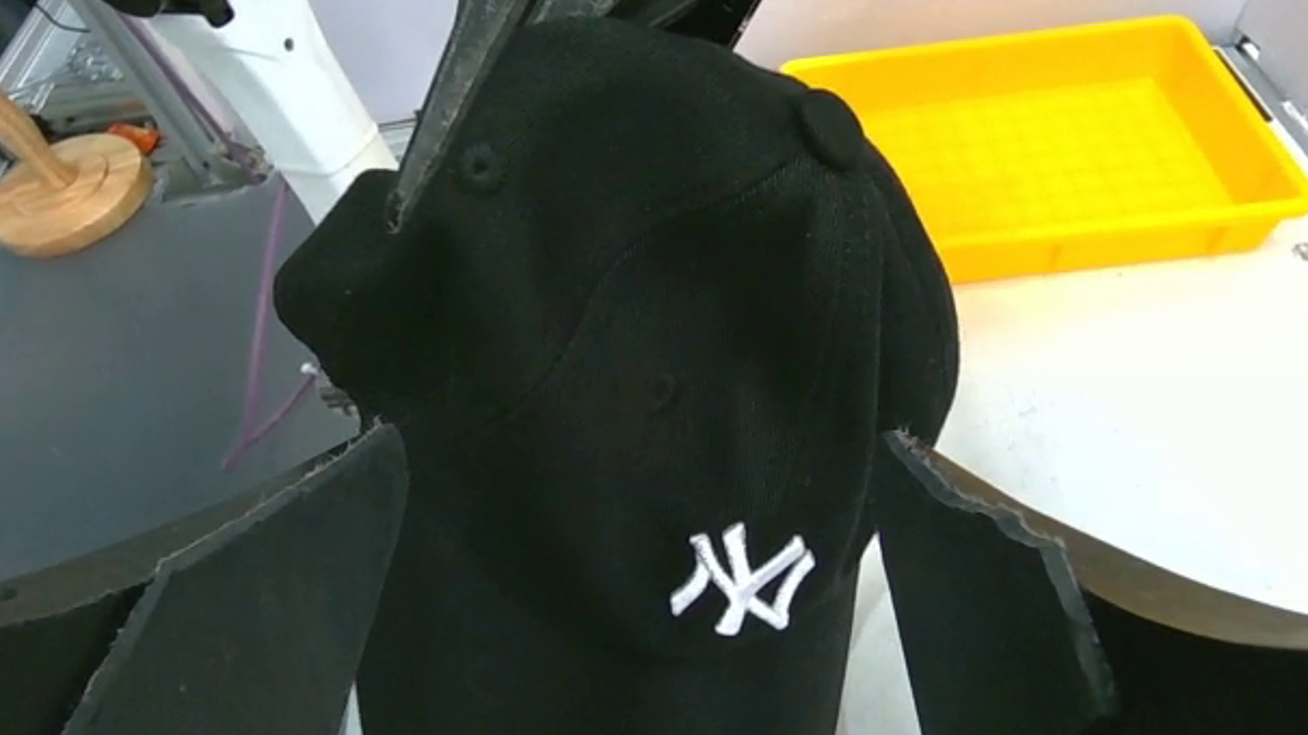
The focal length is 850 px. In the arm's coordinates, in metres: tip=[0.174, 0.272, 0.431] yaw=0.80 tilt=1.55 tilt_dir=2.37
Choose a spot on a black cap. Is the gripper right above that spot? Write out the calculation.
Black cap: at (645, 325)
Going straight down, the gripper lands at: (658, 551)
Gap right in the image: about 0.001 m
Gap up in the image: about 0.028 m
Image right, in the arm's axes = (cos(yaw), sin(yaw)) = (cos(0.80), sin(0.80)) = (0.697, 0.717)
Image up, in the arm's axes = (-sin(yaw), cos(yaw)) = (-0.717, 0.697)
Move = gap right * image right + gap up * image up = 0.001 * (0.697, 0.717) + 0.028 * (-0.717, 0.697) = (-0.019, 0.020) m
Target = tip + move = (0.174, 0.272) + (-0.019, 0.020) = (0.155, 0.292) m
Length of the move = sqrt((-0.019)^2 + 0.020^2) = 0.028 m
Lined up (within 0.02 m)? 0.028 >= 0.02, so no
